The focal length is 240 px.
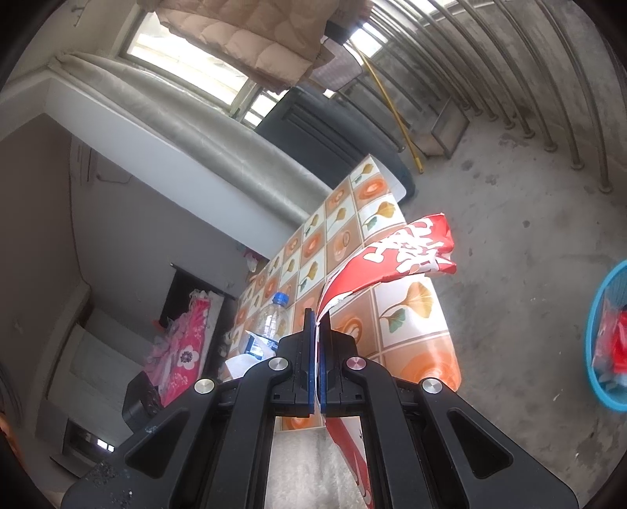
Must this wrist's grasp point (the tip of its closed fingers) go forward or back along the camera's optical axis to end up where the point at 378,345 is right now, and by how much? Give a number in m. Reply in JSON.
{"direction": "forward", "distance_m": 0.119}

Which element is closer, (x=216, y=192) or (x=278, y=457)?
(x=278, y=457)

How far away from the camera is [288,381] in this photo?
2.98 inches

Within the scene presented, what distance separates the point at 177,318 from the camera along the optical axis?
8.857 feet

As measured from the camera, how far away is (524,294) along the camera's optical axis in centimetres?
46.4

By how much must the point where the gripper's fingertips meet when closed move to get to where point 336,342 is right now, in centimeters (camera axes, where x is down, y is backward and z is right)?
(-0.2, 3.5, 0.5)

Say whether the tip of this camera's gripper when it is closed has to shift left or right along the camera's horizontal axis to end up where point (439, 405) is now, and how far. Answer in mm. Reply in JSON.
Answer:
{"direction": "right", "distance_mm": 35}

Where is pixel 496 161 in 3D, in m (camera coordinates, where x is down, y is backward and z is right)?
(-0.389, -0.731, 0.714)

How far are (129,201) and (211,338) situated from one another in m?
1.515

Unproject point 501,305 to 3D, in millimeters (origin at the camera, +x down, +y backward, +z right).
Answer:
(134, -516, 495)

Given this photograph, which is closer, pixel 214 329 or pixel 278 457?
pixel 278 457

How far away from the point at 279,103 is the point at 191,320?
2.109 meters

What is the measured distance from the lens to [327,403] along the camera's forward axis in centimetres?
6.7

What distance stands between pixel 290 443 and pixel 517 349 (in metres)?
0.554

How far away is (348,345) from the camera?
0.093 meters

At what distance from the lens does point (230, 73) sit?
155.8 centimetres

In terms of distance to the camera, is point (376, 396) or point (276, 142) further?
point (276, 142)

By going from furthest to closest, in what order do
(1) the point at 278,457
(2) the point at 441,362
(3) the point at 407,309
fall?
(1) the point at 278,457, (3) the point at 407,309, (2) the point at 441,362

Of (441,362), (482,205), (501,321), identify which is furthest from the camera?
(482,205)

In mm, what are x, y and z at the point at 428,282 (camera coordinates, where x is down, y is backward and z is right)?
(31, -265, 127)

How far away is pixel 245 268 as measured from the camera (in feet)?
7.160

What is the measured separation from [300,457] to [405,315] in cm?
30.5

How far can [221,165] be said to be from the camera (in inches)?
36.54

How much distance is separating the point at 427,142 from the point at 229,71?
1.783 metres

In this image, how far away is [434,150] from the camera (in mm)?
1043

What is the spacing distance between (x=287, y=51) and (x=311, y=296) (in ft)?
2.642

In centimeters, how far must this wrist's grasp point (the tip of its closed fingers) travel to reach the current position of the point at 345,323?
20.1
